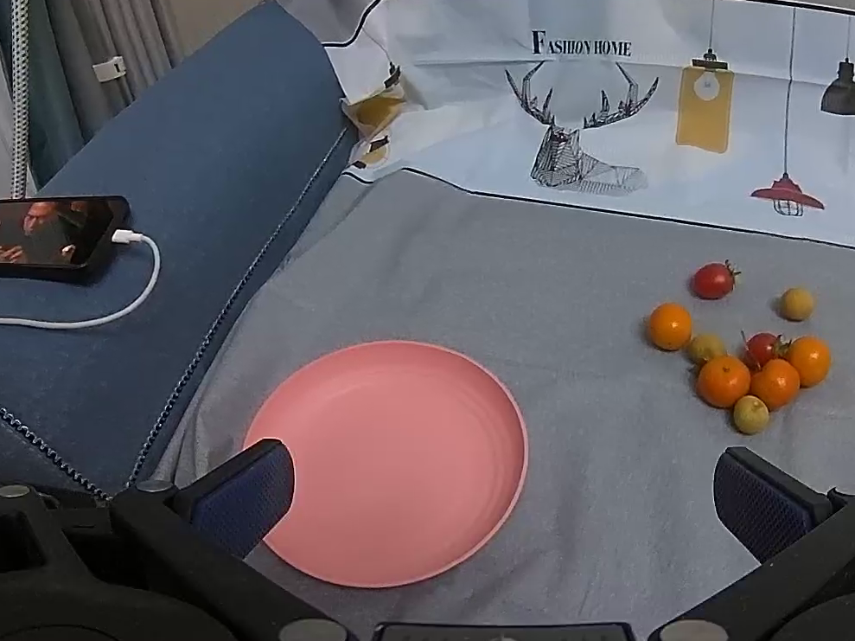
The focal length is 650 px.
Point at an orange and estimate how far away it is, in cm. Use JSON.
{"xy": [724, 379], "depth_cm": 45.4}
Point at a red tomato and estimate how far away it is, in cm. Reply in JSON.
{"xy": [715, 281], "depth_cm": 53.4}
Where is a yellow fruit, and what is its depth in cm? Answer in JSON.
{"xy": [749, 413], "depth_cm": 43.7}
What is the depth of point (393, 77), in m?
0.698
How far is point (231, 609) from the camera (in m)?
0.061
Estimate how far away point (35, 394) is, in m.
0.322
